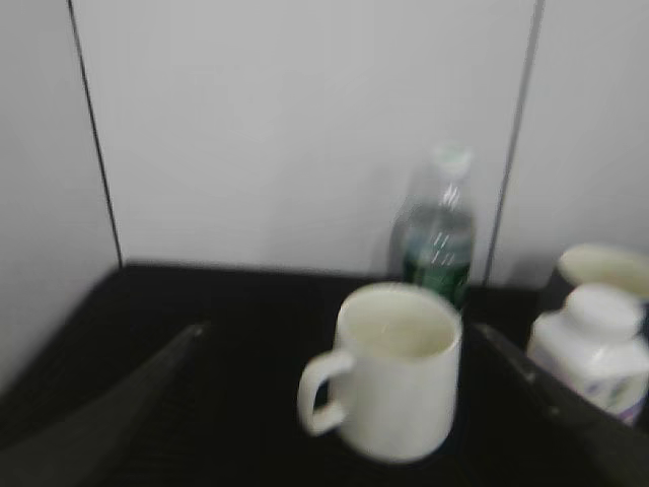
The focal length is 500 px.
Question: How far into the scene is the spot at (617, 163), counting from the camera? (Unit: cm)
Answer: 46 centimeters

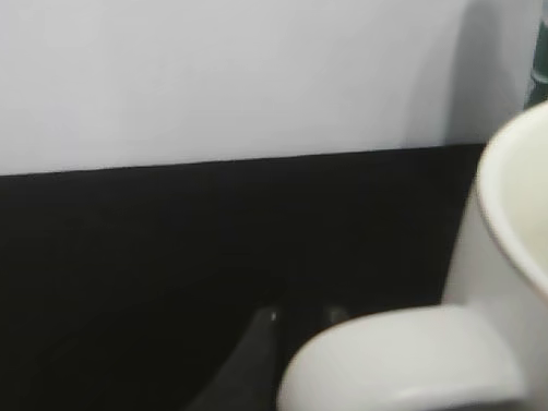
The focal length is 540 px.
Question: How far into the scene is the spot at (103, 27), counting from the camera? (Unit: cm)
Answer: 23 centimeters

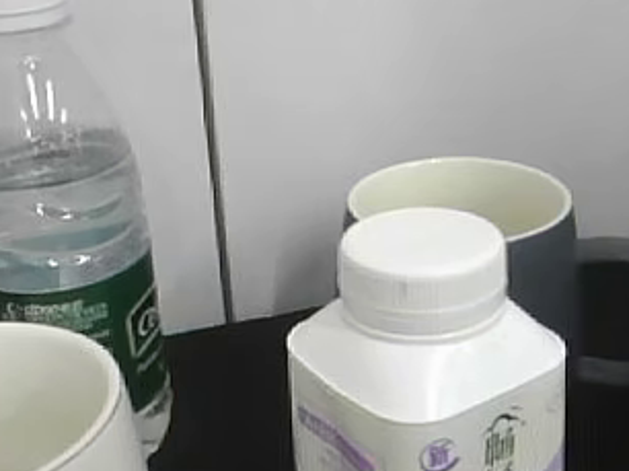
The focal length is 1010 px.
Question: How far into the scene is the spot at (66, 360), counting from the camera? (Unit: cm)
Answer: 26 centimeters

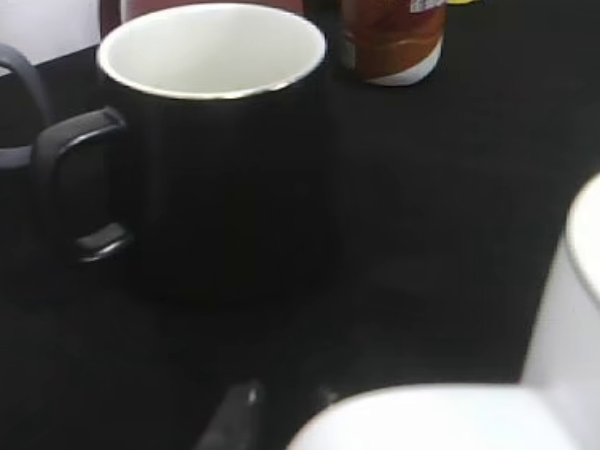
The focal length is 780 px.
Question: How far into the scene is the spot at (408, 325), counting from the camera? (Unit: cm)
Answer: 27 centimeters

